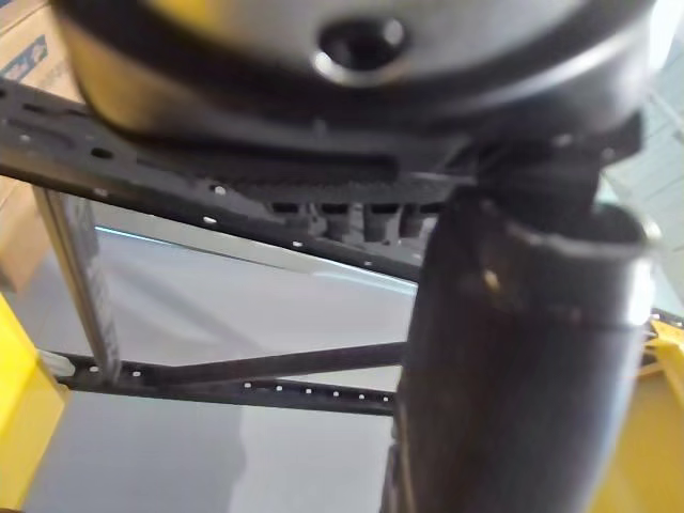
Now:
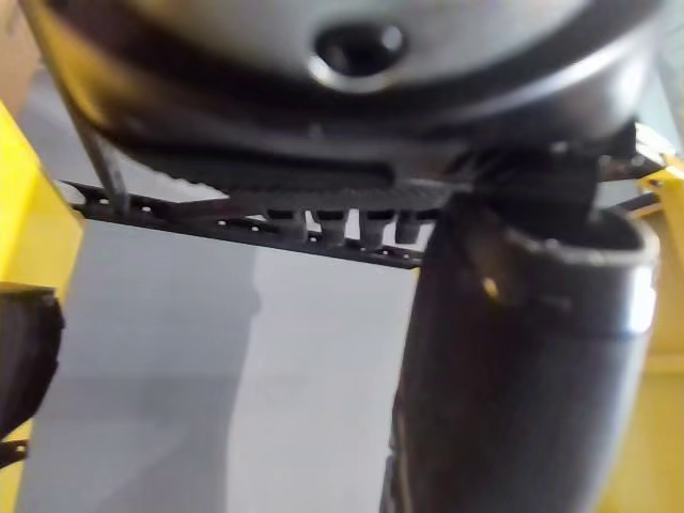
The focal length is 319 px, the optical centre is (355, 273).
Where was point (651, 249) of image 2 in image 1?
on the gripper
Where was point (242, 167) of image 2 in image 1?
on the gripper
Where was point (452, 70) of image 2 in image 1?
moved
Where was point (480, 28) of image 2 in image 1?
moved
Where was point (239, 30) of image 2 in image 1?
moved
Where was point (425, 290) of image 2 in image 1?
on the gripper
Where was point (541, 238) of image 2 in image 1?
on the gripper
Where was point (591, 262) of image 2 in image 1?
moved
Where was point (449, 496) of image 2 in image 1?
on the gripper
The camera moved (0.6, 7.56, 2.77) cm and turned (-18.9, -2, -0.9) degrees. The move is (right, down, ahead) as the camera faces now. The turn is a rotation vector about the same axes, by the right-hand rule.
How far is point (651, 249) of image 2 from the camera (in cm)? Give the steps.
Same point in image 1: it moves with the camera, so can't triangulate
Estimated depth: about 4.5 cm
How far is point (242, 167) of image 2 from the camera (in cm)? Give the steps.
Same point in image 1: it moves with the camera, so can't triangulate
Estimated depth: about 5.6 cm
